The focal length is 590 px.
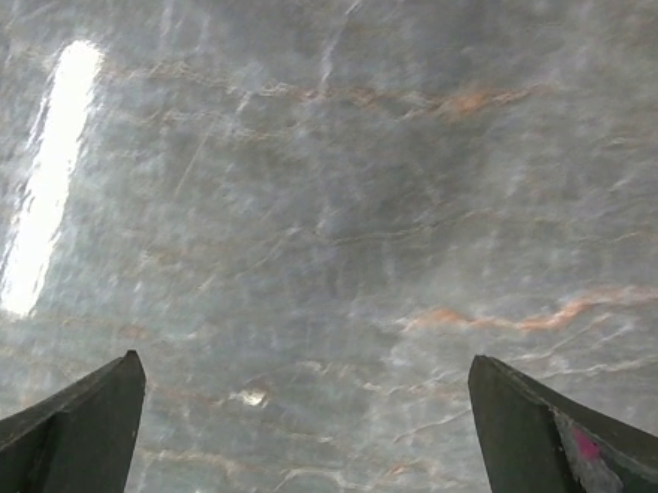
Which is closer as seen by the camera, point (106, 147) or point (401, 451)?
point (106, 147)

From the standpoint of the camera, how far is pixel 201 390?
290 millimetres

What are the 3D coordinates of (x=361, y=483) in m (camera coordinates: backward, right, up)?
(-0.306, 0.017, -0.127)

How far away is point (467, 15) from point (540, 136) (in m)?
0.061

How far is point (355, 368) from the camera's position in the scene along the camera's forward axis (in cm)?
29.0

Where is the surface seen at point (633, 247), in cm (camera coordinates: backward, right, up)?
(-27.9, 14.3, -0.1)

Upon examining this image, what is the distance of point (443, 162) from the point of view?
0.874ft

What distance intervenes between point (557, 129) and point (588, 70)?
0.087ft

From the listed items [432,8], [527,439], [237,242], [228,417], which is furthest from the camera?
[228,417]

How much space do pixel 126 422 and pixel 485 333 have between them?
7.81 inches

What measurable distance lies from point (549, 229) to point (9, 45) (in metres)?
0.251

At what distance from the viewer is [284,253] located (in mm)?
274

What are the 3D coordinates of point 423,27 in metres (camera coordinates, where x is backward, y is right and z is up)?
(-0.252, 0.040, 0.091)

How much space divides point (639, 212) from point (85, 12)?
0.852ft

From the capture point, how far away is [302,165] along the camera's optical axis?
26.5 cm

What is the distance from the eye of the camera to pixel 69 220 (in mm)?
267

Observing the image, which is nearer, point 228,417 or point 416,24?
point 416,24

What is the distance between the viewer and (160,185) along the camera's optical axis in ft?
0.870

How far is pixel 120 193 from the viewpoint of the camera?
0.265m

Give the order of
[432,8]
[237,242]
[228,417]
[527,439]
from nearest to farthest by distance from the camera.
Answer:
[527,439], [432,8], [237,242], [228,417]

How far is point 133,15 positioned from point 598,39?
19.6 cm

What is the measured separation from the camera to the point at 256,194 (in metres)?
0.267
